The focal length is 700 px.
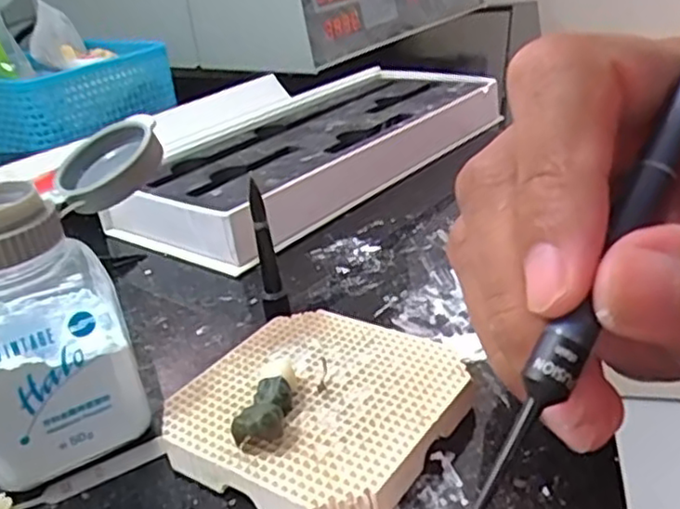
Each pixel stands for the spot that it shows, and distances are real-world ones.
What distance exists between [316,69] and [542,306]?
465 mm

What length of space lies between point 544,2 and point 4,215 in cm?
93.8

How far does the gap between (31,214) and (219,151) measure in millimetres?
184

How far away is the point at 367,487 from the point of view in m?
0.149

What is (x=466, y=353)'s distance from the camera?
204 mm

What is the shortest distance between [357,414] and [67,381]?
70mm

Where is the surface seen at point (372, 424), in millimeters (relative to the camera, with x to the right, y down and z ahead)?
(8, 41, 166)

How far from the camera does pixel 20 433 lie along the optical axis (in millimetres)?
165

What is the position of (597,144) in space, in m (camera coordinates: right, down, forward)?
(0.044, -0.019, 0.120)

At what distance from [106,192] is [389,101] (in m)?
0.244

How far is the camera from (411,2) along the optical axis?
0.664m

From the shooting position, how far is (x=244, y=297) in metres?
0.251

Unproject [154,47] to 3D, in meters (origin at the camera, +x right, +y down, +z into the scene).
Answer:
(-0.141, -0.157, 0.529)

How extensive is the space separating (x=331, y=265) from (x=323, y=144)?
0.271ft

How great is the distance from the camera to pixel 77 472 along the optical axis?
17.7 centimetres

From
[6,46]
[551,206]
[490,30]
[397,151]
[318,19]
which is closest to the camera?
[551,206]

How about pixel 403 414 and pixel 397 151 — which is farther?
pixel 397 151

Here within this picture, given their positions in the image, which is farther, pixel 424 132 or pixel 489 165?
pixel 424 132

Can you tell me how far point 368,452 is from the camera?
0.517 feet

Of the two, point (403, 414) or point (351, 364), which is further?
point (351, 364)

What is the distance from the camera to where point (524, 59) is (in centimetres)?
12.8

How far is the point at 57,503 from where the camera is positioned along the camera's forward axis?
6.66 inches

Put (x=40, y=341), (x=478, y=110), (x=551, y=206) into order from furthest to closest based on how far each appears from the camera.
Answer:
(x=478, y=110) > (x=40, y=341) > (x=551, y=206)
